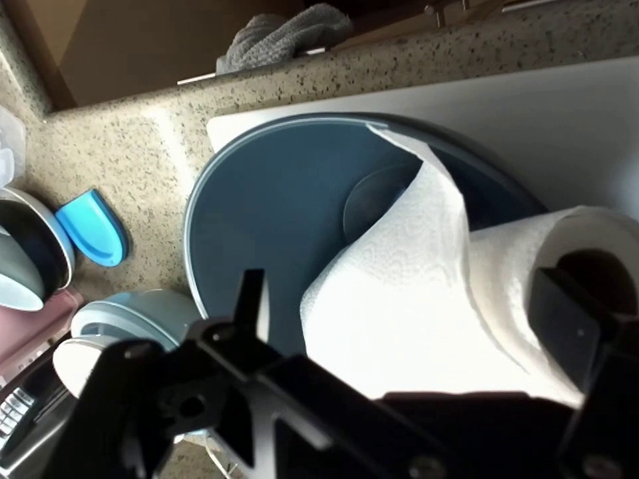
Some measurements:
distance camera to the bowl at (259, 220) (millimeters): 383
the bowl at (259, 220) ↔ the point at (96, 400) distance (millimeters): 296
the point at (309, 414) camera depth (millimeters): 83
